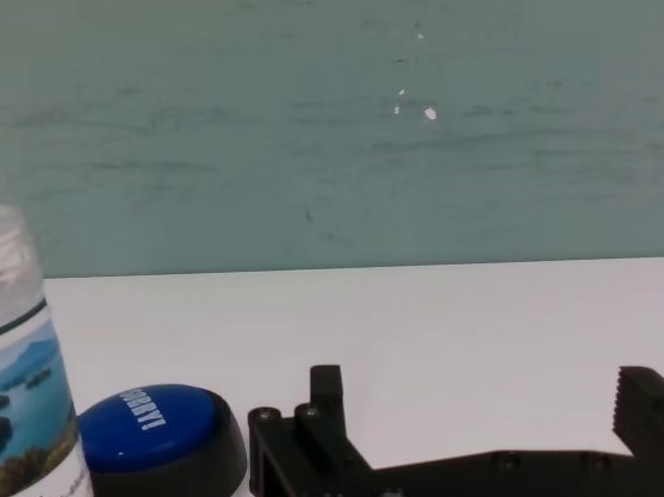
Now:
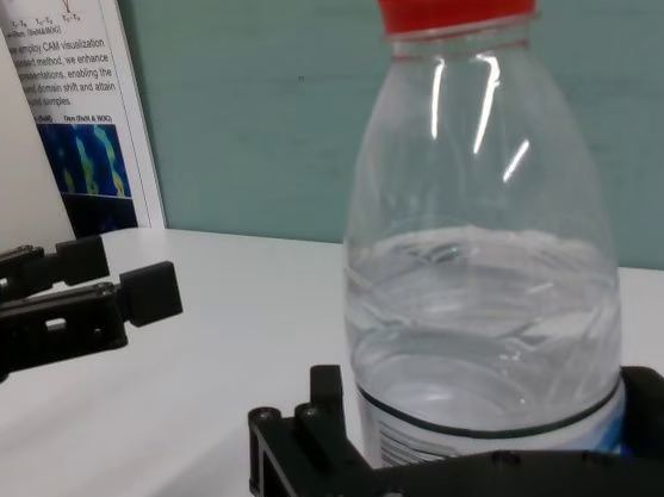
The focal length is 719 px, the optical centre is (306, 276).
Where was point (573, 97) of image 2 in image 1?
[182, 125]
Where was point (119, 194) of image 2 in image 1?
out of view
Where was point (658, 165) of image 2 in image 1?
[258, 180]
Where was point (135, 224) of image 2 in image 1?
out of view
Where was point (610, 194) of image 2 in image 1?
[227, 209]
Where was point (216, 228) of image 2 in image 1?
out of view
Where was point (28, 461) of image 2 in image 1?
out of view
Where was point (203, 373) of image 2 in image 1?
out of view
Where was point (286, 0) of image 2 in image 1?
out of view
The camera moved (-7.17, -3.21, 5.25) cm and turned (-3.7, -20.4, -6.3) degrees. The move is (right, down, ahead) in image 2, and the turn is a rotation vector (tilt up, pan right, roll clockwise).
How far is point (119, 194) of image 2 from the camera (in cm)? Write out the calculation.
In image 1: out of view, so can't triangulate
Depth ≈ 85.1 cm
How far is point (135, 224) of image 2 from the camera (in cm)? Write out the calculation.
In image 1: out of view, so can't triangulate
Depth ≈ 85.9 cm
